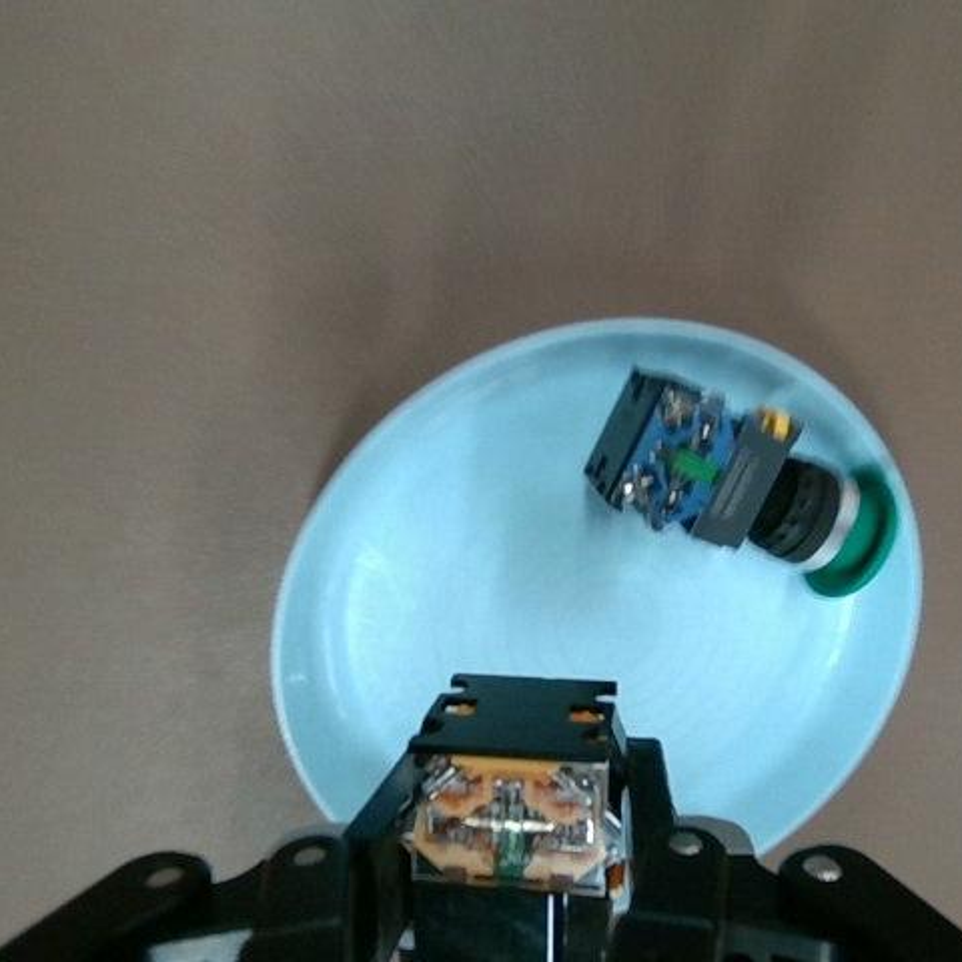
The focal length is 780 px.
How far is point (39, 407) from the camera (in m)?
0.184
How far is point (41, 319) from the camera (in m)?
0.178
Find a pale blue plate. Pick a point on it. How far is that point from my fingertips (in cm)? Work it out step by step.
Where the fingertips would meet: at (530, 783), depth: about 16.4 cm
Pale blue plate: at (459, 550), depth: about 21.4 cm
Ahead = object depth - fingertip depth = 21.4 - 16.4 = 5.0 cm
Right of the fingertips: about -2.3 cm
Down from the fingertips: about -4.6 cm
Distance = sqrt(ahead^2 + right^2 + down^2) = sqrt(5.0^2 + (-2.3)^2 + (-4.6)^2) = 7.2 cm
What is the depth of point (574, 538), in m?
0.220
